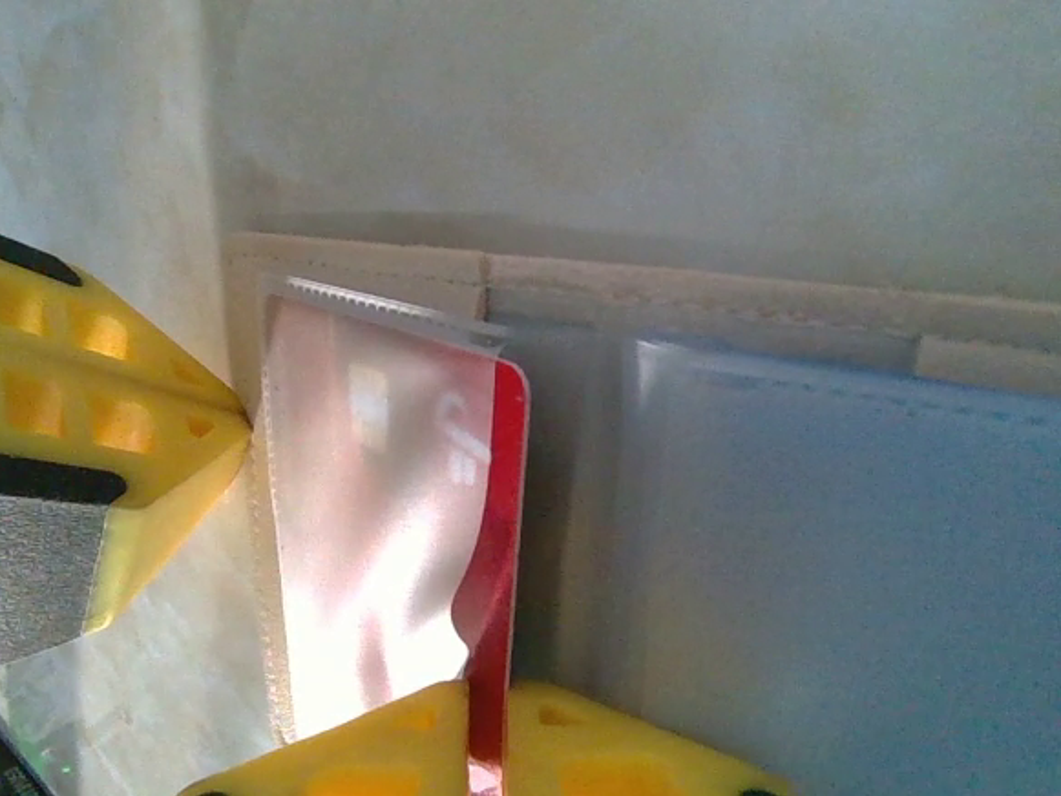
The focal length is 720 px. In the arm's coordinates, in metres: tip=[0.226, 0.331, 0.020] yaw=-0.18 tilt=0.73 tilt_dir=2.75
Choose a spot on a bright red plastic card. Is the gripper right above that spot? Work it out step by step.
Bright red plastic card: pixel (512, 530)
Going straight down, the gripper lands at: (516, 693)
Gap right in the image ≈ 0.003 m
Gap up in the image ≈ 0.027 m
Image right, in the arm's axes = (cos(yaw), sin(yaw)) = (cos(-0.18), sin(-0.18)) = (0.984, -0.179)
Image up, in the arm's axes = (-sin(yaw), cos(yaw)) = (0.179, 0.984)
Move = gap right · image right + gap up · image up = 0.003 · (0.984, -0.179) + 0.027 · (0.179, 0.984) = (0.008, 0.026) m
New position = tip + move = (0.226, 0.331) + (0.008, 0.026) = (0.234, 0.357) m
Distance to move = √(0.008² + 0.026²) = 0.027 m
Lined up (within 0.02 m)? 0.027 ≥ 0.02, so no
